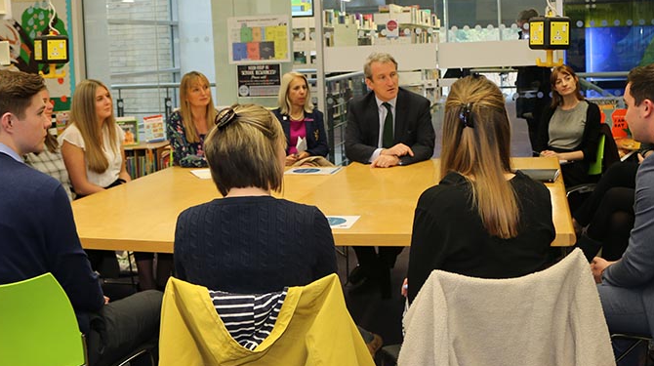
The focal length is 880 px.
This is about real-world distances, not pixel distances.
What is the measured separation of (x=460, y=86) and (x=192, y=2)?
5956 mm

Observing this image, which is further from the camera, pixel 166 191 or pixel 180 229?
pixel 166 191

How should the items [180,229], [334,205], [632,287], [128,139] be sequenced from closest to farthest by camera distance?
[180,229]
[632,287]
[334,205]
[128,139]

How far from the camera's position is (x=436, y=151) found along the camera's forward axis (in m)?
7.67

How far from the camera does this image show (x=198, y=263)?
229cm

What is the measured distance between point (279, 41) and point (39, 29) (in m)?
2.29

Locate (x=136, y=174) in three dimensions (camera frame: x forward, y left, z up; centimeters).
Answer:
(689, 149, 7)

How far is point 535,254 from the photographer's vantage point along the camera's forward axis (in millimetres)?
2440

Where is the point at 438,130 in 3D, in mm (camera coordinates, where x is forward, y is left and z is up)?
(7627, -973, 459)

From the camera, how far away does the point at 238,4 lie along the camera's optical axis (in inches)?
309

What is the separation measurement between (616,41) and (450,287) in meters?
5.77

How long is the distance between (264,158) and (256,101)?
557 cm

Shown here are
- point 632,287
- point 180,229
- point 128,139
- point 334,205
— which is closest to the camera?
point 180,229

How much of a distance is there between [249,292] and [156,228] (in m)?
1.19

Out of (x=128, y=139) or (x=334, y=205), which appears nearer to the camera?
(x=334, y=205)

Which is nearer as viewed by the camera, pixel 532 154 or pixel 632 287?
pixel 632 287

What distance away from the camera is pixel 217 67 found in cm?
805

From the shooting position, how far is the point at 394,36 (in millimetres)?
7283

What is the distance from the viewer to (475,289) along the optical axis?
79.6 inches

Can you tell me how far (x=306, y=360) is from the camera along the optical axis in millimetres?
1976

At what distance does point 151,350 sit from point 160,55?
578cm

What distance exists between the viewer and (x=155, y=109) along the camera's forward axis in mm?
8593

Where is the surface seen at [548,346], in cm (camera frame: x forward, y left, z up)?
(209, -53, -39)
